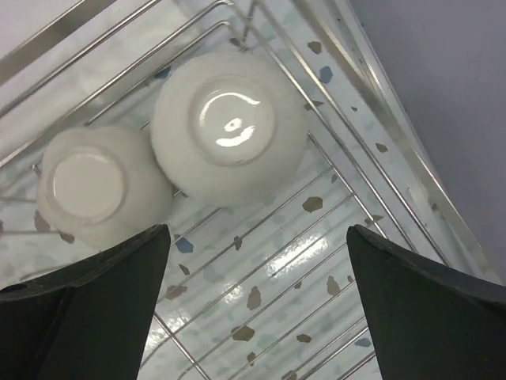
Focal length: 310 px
Tell me the along-axis distance from the gripper's tips to the bowls located at (228, 127). (Unit: cm)

about 6.7 cm

Which way is the bowls located at (228, 127) from the fingertips, left or right, and how far in cm?

1.7 cm left

